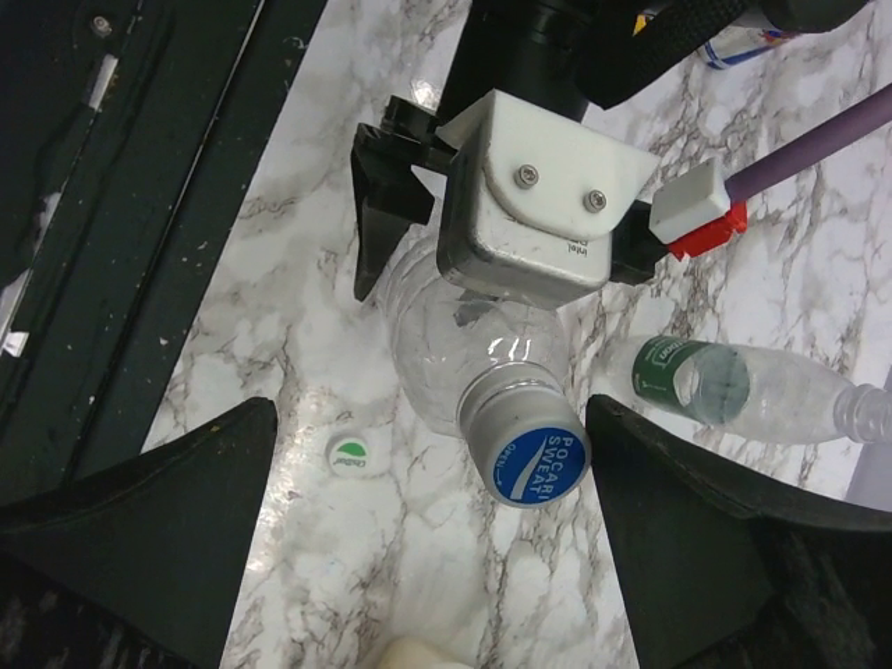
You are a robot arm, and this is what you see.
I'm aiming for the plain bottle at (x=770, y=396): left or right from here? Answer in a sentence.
The plain bottle at (x=770, y=396) lies to the gripper's right.
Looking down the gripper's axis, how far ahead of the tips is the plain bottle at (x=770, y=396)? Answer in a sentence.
Along the tool axis, the plain bottle at (x=770, y=396) sits beyond the tool tip by 10.5 centimetres.
